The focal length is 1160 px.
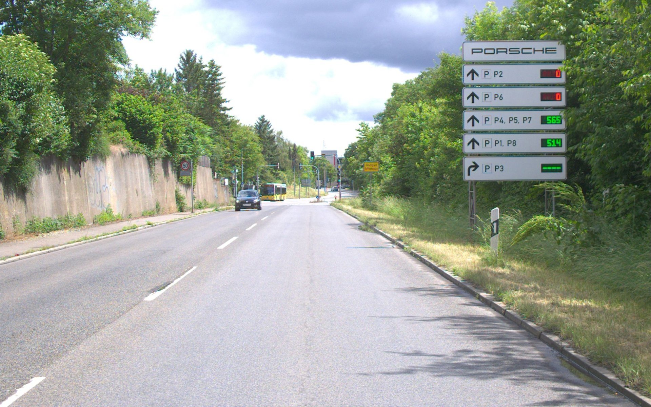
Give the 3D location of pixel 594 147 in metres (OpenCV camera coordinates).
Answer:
(5.82, -1.11, 24.96)

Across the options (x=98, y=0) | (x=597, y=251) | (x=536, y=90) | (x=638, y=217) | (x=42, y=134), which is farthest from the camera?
(x=98, y=0)

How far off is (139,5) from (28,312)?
2755cm

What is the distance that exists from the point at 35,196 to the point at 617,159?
1818 cm

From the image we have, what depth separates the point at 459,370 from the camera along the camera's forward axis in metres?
9.66

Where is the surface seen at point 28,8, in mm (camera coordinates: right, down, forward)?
(-10086, -6469, 39728)

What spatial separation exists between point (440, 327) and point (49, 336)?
4.13 m

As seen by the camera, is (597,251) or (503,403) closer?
(503,403)

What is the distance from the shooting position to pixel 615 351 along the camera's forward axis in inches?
378

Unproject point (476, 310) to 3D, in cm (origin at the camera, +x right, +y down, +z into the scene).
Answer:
(188, 135, 1421)

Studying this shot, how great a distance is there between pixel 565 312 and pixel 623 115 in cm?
1326

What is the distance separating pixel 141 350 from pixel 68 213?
1178 inches

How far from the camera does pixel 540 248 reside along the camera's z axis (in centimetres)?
2305

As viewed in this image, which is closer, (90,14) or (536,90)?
(536,90)

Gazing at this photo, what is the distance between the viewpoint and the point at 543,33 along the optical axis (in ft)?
99.5

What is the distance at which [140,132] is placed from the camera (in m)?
62.8

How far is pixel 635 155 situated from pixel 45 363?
1754cm

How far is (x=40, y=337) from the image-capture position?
39.1 ft

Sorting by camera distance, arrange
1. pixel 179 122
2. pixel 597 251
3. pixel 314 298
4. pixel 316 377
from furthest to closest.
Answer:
pixel 179 122 → pixel 597 251 → pixel 314 298 → pixel 316 377

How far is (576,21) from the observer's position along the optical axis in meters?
30.5

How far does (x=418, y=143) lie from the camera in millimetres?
69011

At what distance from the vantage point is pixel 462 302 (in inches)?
604

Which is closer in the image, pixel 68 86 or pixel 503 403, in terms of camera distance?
pixel 503 403
